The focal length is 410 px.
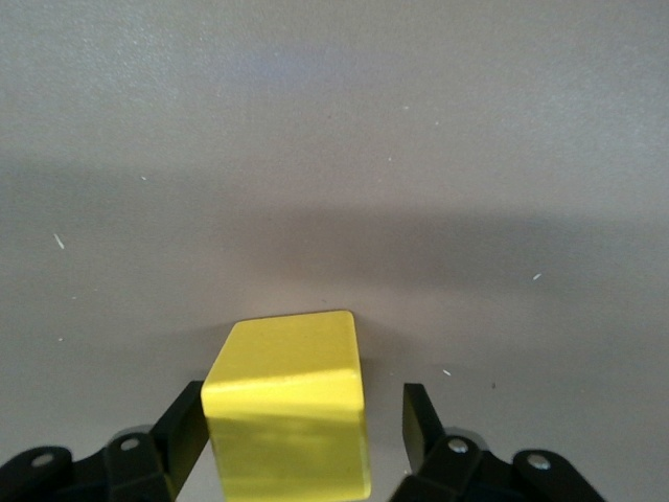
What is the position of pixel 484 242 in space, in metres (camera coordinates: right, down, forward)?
(0.059, -0.004, 0.162)

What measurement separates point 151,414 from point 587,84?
22.4cm

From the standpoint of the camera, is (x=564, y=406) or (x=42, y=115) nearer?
(x=42, y=115)

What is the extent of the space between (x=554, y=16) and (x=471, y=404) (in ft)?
0.518

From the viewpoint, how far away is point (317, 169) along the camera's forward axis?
0.154 metres

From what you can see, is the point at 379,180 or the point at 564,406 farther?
the point at 564,406

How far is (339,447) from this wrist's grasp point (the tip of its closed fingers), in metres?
0.036

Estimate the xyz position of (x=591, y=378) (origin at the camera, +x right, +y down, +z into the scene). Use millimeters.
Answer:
(113, 56, 179)

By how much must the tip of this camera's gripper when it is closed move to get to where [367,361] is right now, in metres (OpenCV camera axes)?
(0.024, -0.013, 0.011)

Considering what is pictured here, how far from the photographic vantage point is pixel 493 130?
15.1cm

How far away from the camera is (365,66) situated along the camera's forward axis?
0.145 metres

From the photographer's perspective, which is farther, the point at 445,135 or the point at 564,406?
the point at 564,406

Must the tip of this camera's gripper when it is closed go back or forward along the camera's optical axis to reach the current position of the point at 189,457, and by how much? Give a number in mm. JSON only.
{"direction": "back", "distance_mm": 31}

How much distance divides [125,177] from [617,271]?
200 millimetres

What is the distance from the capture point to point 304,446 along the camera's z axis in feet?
0.426

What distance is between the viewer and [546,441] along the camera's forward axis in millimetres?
187

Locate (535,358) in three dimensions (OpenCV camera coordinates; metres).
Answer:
(0.087, 0.046, 0.176)

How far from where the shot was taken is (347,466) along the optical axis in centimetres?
13.2

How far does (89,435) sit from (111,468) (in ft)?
0.338

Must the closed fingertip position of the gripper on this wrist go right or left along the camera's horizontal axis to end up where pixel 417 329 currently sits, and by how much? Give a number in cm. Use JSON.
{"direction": "right", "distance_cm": 4.5}

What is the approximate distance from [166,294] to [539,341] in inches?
6.27

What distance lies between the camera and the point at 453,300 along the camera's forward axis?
0.552 ft

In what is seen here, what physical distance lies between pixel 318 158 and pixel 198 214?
0.170ft

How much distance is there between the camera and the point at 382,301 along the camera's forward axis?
0.551 ft

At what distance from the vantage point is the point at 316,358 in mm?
136
